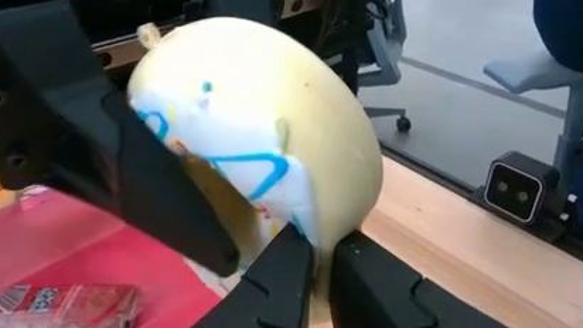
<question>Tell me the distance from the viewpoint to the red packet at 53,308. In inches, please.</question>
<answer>12.9 inches.</answer>
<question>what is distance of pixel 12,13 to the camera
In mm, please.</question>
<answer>Its depth is about 100 millimeters.</answer>
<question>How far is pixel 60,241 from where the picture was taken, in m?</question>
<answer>Somewhere near 0.395 meters.</answer>
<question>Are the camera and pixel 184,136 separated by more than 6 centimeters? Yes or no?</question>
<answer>yes</answer>
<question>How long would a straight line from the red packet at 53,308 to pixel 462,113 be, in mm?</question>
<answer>roughly 2071 millimeters</answer>
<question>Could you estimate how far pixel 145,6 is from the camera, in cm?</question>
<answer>About 14.5 centimeters.</answer>
